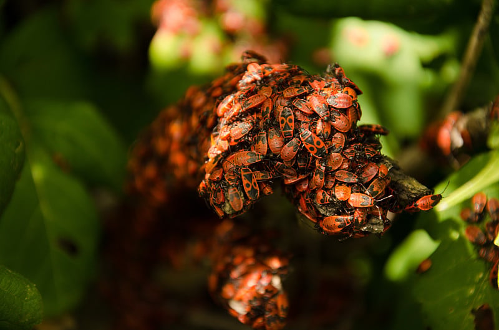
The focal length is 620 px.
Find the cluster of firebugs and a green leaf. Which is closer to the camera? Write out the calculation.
Cluster of firebugs: pixel (264, 153), depth ≈ 13.9 cm
Green leaf: pixel (80, 139), depth ≈ 21.3 cm
Comparison: 13.9 < 21.3
Answer: cluster of firebugs
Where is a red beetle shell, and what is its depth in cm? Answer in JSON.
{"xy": [241, 159], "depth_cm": 13.9}
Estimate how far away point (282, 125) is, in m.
0.138
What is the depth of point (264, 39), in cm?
22.8
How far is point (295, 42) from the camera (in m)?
0.223
